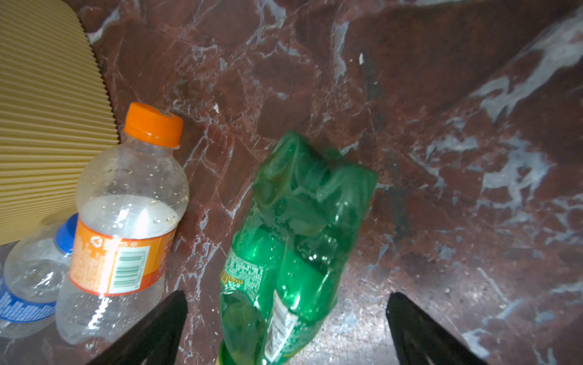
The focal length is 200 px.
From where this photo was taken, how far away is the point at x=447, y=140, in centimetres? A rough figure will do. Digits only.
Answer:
11
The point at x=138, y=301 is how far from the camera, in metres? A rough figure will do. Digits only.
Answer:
0.14
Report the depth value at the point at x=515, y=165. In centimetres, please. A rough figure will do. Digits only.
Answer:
10
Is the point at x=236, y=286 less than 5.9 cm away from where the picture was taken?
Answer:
no
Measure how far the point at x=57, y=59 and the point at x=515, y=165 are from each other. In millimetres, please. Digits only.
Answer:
312
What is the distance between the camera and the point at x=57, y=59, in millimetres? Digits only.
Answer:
165
